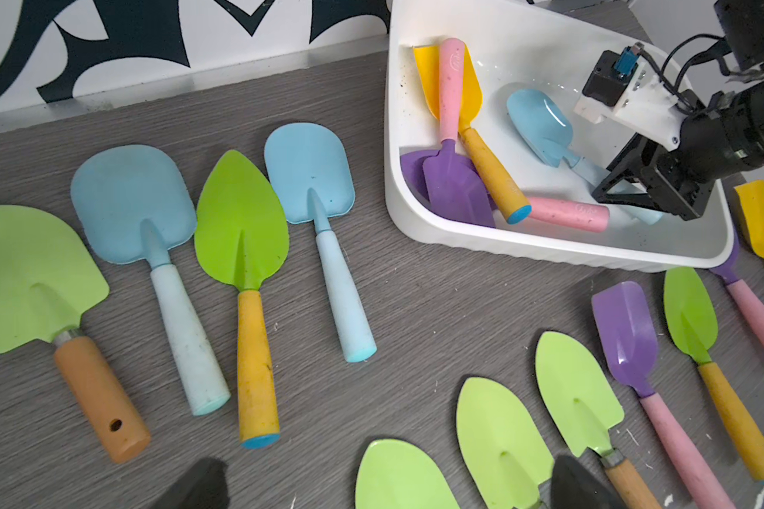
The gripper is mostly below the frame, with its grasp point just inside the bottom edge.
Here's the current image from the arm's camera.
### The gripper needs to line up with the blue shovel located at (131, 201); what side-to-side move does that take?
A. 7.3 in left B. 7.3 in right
A

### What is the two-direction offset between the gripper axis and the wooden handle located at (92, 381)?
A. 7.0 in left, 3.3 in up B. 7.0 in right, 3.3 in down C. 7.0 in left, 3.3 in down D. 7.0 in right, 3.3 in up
C

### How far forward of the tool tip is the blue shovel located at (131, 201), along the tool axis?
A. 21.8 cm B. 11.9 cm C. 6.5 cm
A

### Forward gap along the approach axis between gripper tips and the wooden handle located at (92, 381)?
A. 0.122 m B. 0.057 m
A

